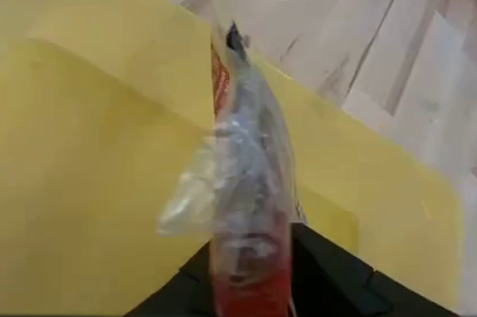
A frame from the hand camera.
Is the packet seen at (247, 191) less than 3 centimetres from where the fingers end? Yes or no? No.
